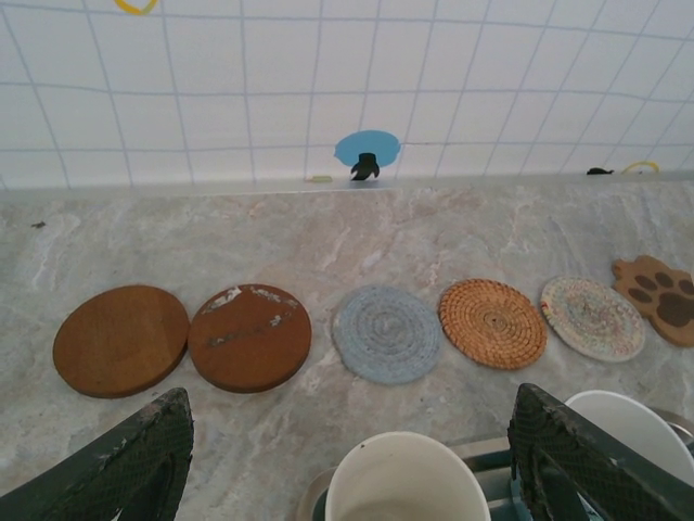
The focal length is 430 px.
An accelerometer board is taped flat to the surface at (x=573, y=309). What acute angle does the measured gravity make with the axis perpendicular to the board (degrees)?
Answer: 1
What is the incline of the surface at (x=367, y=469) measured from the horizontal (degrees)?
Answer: 81
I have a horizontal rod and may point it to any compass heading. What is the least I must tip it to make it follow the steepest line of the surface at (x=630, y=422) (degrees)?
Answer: 76
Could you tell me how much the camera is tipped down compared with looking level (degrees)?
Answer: 46
